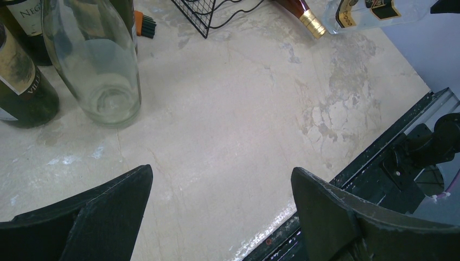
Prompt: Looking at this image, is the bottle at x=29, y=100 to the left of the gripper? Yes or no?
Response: Yes.

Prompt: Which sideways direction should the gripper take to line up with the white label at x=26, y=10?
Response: Left.

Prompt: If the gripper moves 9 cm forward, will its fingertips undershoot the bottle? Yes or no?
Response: Yes.

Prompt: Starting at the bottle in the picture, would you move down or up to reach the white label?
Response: Up.

